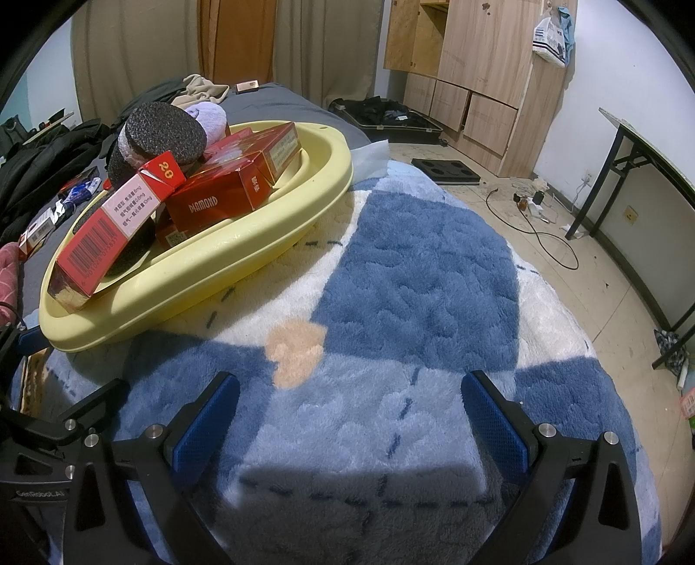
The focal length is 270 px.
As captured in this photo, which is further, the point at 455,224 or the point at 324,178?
the point at 455,224

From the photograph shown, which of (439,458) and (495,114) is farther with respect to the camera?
(495,114)

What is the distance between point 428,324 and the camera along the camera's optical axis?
0.556 ft

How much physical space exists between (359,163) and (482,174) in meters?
1.38

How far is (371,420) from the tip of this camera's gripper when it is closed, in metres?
0.03

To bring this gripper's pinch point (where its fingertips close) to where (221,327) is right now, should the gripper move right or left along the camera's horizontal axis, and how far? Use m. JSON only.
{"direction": "left", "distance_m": 0.082}

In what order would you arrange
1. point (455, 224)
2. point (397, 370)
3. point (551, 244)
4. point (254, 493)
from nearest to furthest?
point (254, 493)
point (397, 370)
point (455, 224)
point (551, 244)

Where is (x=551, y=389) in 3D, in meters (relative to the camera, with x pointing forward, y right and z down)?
(0.139, 0.141, 0.064)

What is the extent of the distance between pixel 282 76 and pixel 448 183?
1213 mm

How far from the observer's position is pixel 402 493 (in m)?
0.10

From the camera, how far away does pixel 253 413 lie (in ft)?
0.43

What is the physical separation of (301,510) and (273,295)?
0.13m

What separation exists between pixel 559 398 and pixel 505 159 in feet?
5.16

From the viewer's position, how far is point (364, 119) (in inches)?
53.35

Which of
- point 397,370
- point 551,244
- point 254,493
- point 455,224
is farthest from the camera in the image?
point 551,244

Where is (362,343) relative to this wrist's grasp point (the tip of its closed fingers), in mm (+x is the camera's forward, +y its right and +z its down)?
(31, 8, -8)

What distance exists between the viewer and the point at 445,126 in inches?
57.62

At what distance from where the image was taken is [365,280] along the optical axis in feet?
0.61

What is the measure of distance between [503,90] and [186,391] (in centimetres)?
173.3

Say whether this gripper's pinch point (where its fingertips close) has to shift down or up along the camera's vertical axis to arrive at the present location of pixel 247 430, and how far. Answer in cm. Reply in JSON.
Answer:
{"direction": "down", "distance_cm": 3.4}

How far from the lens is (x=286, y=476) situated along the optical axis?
0.11m

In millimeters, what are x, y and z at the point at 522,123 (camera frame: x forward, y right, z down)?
(1033, 981, -964)

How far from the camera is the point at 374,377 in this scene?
0.15 m

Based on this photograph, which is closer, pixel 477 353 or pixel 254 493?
pixel 254 493

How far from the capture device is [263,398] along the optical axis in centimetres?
13.6

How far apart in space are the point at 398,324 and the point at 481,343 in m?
0.06

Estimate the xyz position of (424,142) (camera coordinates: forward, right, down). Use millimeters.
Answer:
(1470, 491, -980)
